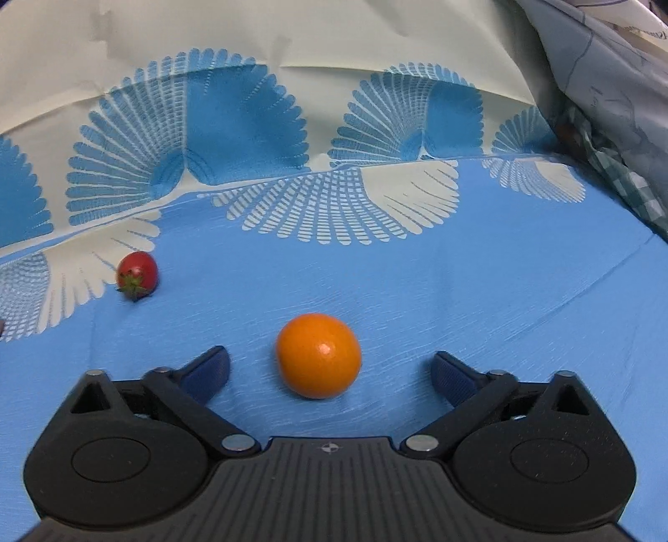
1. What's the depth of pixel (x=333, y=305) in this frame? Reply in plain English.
The photo places pixel (x=333, y=305) at a depth of 179 mm.
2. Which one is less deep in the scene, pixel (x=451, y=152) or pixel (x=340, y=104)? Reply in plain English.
The nearer to the camera, of pixel (x=451, y=152) and pixel (x=340, y=104), is pixel (x=340, y=104).
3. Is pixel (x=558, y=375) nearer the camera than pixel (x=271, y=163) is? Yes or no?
yes
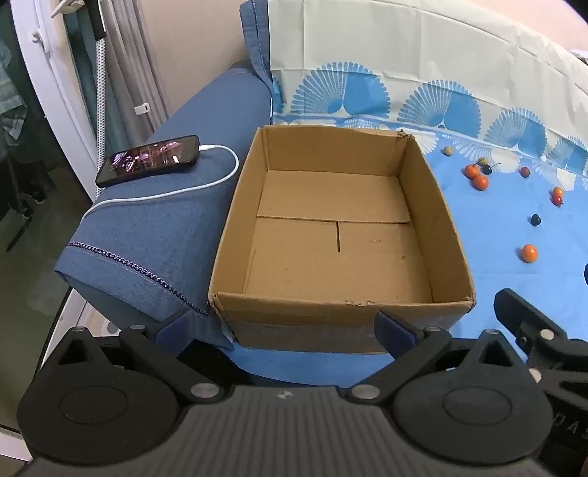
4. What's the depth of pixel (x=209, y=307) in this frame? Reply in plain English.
The photo places pixel (x=209, y=307) at a depth of 326 mm.
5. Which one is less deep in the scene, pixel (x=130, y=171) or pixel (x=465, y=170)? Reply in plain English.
The nearer to the camera, of pixel (x=130, y=171) and pixel (x=465, y=170), is pixel (x=130, y=171).
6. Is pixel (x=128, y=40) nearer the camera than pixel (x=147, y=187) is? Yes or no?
no
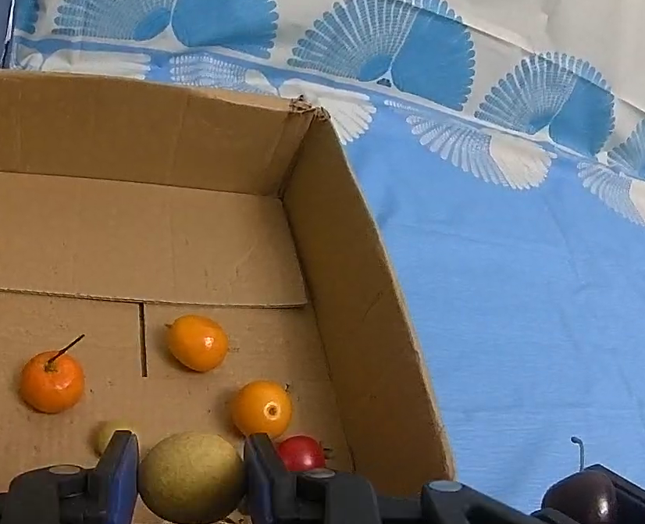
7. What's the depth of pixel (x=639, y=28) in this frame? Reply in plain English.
The photo places pixel (x=639, y=28) at a depth of 799 mm.
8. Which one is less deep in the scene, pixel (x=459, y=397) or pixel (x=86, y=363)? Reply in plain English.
The nearer to the camera, of pixel (x=459, y=397) and pixel (x=86, y=363), is pixel (x=86, y=363).
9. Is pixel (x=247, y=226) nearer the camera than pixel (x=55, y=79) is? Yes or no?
no
